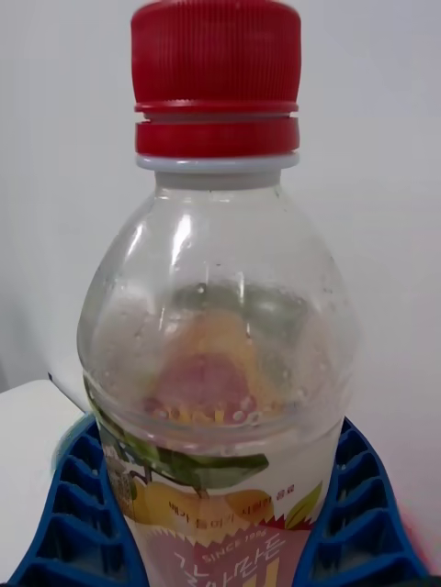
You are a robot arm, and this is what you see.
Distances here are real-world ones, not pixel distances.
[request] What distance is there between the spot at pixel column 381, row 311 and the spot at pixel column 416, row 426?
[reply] About 0.088 m
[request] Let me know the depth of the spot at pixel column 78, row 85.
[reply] About 0.477 m
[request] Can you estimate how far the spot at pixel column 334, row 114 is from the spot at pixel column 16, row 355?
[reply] About 1.191 m
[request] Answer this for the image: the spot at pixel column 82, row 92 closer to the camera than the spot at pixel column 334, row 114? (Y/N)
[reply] N
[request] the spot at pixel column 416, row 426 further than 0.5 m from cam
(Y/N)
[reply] N
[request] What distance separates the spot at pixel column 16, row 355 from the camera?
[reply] About 1.143 m
